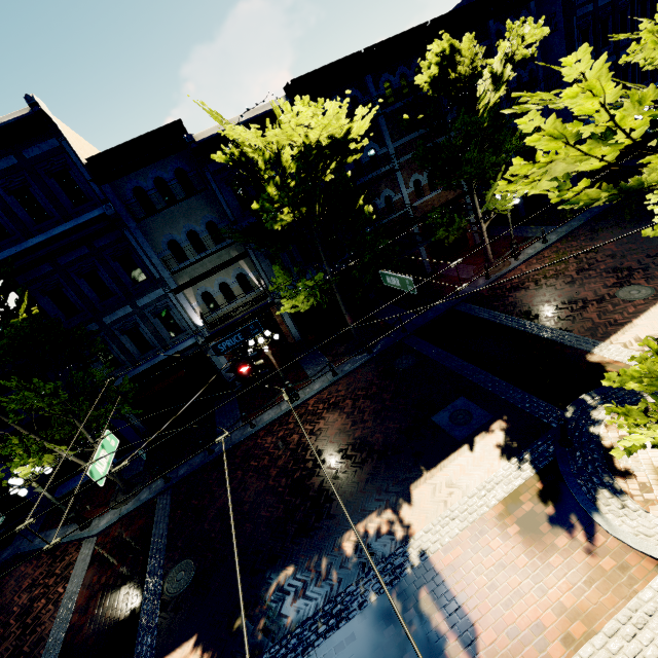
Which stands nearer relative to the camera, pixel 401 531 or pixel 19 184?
pixel 401 531

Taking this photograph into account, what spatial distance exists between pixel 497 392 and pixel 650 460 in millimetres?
3866

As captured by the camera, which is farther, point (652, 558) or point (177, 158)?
point (177, 158)

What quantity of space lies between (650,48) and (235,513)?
43.0 feet

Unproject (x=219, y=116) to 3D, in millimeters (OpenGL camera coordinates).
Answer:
(-3739, 7250, -11234)

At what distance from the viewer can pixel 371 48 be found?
1584 centimetres

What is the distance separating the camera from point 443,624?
21.1 ft

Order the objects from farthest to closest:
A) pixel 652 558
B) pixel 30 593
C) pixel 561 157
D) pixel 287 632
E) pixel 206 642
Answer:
pixel 30 593
pixel 206 642
pixel 287 632
pixel 652 558
pixel 561 157

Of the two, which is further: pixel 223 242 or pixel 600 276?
pixel 223 242

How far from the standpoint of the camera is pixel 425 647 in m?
6.28

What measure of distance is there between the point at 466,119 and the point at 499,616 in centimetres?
1500

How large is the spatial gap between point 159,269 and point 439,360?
43.2ft

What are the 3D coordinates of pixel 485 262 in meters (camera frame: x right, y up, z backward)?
(8.38, 3.55, -17.59)

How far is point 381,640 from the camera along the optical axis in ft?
21.8

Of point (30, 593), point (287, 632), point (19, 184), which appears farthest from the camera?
point (19, 184)

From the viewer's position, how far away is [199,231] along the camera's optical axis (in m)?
15.7

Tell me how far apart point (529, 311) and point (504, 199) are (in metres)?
5.36

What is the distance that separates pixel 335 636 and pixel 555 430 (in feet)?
23.8

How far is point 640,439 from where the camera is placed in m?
4.13

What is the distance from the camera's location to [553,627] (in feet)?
19.0

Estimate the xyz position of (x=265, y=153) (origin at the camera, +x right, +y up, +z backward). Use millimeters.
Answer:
(-1931, 5353, -10047)

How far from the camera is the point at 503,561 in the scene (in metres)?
6.88

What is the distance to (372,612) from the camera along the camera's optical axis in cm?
709
